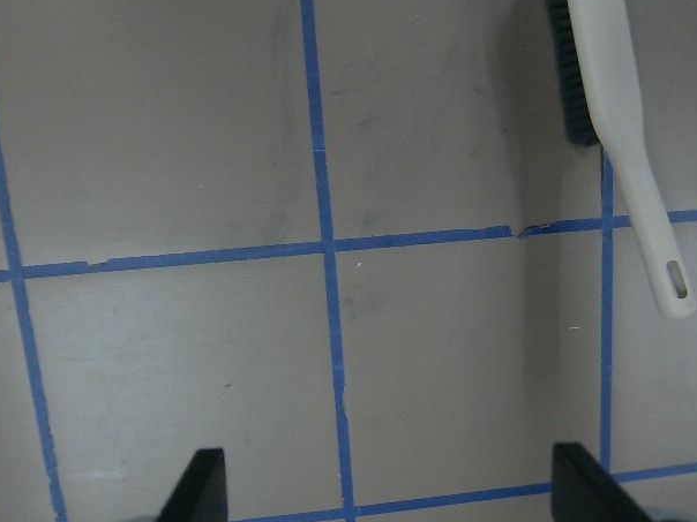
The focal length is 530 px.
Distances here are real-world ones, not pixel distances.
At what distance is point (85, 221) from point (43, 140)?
6.8cm

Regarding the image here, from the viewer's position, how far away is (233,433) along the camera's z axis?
454 millimetres

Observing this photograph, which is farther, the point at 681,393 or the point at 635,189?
the point at 681,393

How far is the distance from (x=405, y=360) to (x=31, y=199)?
0.324 metres

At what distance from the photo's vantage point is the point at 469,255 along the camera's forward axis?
448mm

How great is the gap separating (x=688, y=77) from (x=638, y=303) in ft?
0.638

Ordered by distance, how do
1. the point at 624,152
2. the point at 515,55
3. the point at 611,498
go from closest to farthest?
the point at 611,498 → the point at 624,152 → the point at 515,55

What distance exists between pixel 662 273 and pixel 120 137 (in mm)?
414

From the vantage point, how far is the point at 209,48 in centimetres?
40.4

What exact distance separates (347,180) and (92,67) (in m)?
0.209

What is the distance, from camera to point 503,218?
44.5 centimetres

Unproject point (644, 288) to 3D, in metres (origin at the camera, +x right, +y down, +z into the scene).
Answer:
(0.260, 0.024, 0.467)

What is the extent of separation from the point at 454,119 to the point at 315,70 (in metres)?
0.116

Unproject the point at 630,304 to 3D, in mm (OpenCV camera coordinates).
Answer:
(248, 39, 468)

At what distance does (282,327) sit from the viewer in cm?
44.3

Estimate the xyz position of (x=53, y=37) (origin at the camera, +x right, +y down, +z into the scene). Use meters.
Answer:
(-0.217, -0.165, 0.392)

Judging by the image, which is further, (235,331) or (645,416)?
(645,416)

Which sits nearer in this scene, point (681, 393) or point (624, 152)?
point (624, 152)

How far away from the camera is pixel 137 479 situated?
17.83 inches

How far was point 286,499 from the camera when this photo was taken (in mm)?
468

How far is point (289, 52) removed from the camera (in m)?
0.409

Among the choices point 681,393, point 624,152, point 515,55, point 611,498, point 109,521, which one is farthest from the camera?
point 681,393

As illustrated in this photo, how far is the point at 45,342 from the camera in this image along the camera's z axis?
16.82 inches
